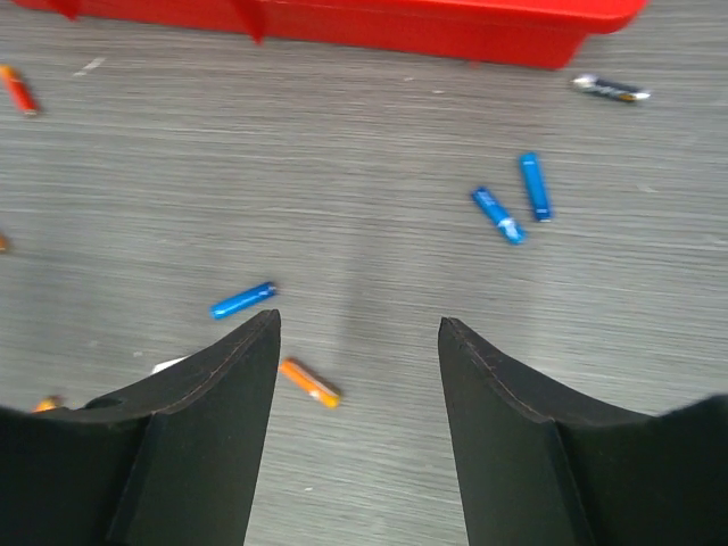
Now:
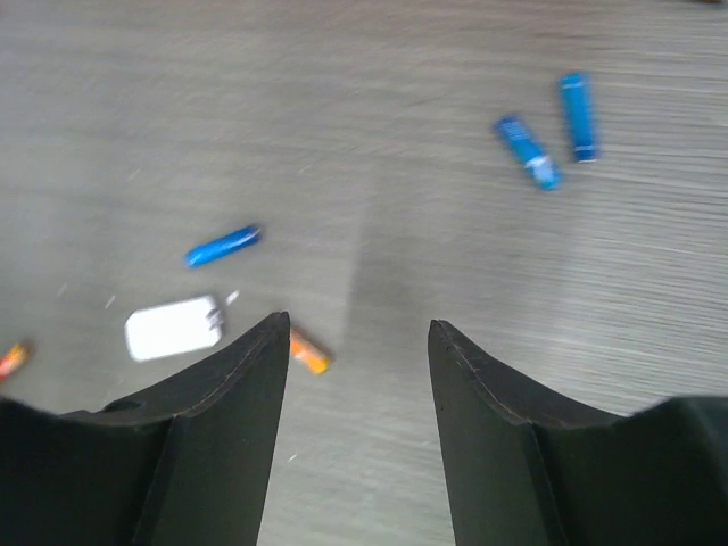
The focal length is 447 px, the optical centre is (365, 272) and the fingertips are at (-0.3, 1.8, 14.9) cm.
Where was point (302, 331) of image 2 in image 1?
[313, 373]
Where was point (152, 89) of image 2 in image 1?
[180, 168]
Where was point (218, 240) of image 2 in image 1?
[239, 295]
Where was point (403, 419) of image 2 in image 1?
[406, 446]
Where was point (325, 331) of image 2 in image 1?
[334, 372]
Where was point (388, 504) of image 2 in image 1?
[396, 527]
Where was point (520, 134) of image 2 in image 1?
[490, 201]
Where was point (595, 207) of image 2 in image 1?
[554, 257]
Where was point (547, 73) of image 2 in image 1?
[507, 153]
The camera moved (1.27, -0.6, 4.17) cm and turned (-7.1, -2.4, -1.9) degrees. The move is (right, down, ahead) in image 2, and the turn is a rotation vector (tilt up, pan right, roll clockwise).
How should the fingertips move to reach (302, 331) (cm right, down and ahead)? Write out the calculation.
Match in image 1: (313, 373)
Lens distortion: small
With the camera's turn undone = (313, 373) rotated by (7.1, 2.4, 1.9) degrees = (330, 314)
Disparity in x = 330 - 302 = 28 px
Pixels from centre = 330 - 365 = -35 px
Depth = (focal length × move right - pixels from centre × move ahead) / disparity = (447 × 1.27 - (-35) × 4.17) / 28 = (567.69 - (-145.95)) / 28 = 713.64 / 28 = 25.5 cm
Right of the camera = (x - centre x) × depth / focal length = (302 - 365) × 25.5 / 447 = -3.6 cm
Down from the camera = (y - centre y) × depth / focal length = (331 - 272) × 25.5 / 447 = 3.4 cm
From the fingertips = (right, down, depth) - fingertips = (-3.6, 3.4, 25.5) - (-0.3, 1.8, 14.9) = (-3.3, 1.6, 10.6) cm
Between the fingers? no
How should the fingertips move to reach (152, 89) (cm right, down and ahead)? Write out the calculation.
Match in image 1: (180, 168)
Lens distortion: small
With the camera's turn undone = (180, 168) rotated by (7.1, 2.4, 1.9) degrees = (200, 104)
Disparity in x = 200 - 152 = 48 px
Pixels from centre = 200 - 365 = -165 px
Depth = (focal length × move right - pixels from centre × move ahead) / disparity = (447 × 1.27 - (-165) × 4.17) / 48 = (567.69 - (-688.05)) / 48 = 1255.74 / 48 = 26.2 cm
Right of the camera ≈ -12.6 cm
Down from the camera ≈ -10.9 cm
From the fingertips = (right, down, depth) - fingertips = (-12.6, -10.9, 26.2) - (-0.3, 1.8, 14.9) = (-12.3, -12.7, 11.3) cm
Between the fingers? no
